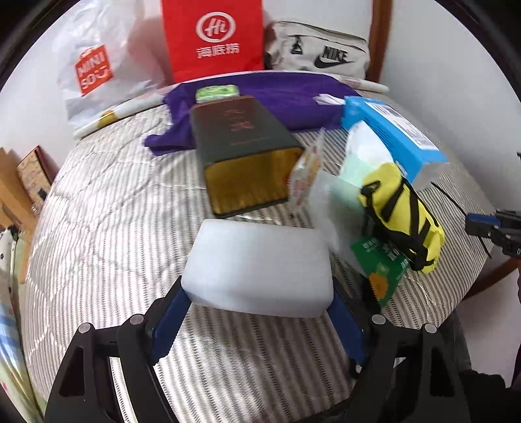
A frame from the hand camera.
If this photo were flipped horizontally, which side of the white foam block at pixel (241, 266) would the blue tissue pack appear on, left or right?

left

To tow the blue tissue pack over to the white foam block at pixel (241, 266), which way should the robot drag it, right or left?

left

